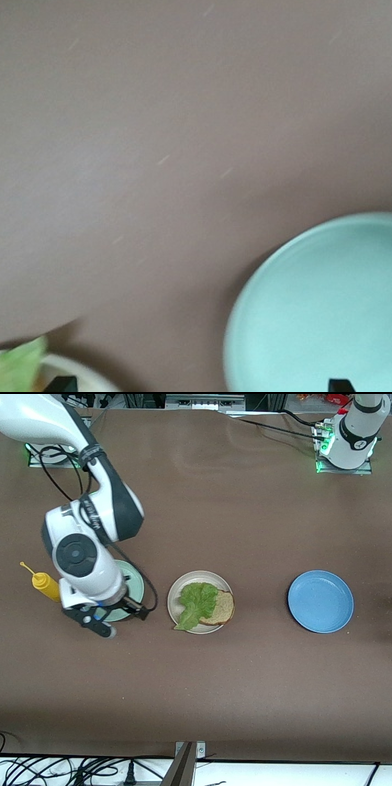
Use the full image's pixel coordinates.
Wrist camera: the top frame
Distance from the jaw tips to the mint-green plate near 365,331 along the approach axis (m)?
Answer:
0.156 meters
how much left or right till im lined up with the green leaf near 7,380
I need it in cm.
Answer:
left by 15.0 centimeters
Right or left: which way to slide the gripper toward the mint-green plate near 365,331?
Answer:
right
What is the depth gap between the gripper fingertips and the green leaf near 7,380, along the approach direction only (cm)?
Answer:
13.0 centimeters
